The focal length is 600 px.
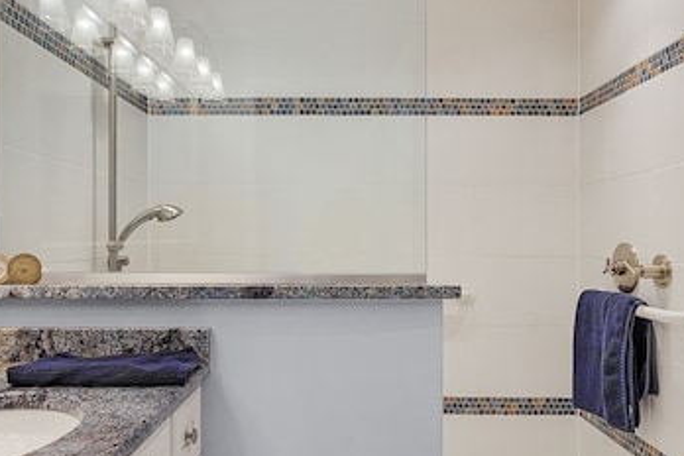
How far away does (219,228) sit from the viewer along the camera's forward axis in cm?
173

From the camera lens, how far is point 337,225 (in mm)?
1682

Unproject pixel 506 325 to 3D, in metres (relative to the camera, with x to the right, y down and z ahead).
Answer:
(0.72, 0.42, 2.57)

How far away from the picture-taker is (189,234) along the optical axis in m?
1.73

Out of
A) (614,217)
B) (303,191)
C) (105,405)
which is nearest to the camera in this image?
(105,405)

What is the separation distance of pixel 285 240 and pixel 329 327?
348 mm

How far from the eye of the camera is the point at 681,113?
1798 mm

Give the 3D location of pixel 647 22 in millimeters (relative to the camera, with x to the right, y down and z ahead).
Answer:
(1047, -703, 2005)

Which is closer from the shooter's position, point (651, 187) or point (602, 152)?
point (651, 187)

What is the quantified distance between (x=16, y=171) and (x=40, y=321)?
43cm

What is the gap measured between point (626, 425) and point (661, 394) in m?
0.15

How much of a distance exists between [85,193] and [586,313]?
174cm

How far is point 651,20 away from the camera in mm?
1980

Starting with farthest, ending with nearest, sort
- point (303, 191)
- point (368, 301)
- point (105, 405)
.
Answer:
point (303, 191), point (368, 301), point (105, 405)

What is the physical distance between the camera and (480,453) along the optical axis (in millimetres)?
2581

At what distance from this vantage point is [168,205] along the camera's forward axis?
1.79 m

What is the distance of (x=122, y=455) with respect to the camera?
0.88 metres

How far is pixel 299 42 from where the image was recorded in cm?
180

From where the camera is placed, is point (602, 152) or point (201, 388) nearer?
point (201, 388)

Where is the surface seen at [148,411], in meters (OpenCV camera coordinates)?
(-0.34, 0.32, 1.06)

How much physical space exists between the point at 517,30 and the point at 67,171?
190 cm

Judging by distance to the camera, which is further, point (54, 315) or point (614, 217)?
point (614, 217)

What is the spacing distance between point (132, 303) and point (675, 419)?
164cm
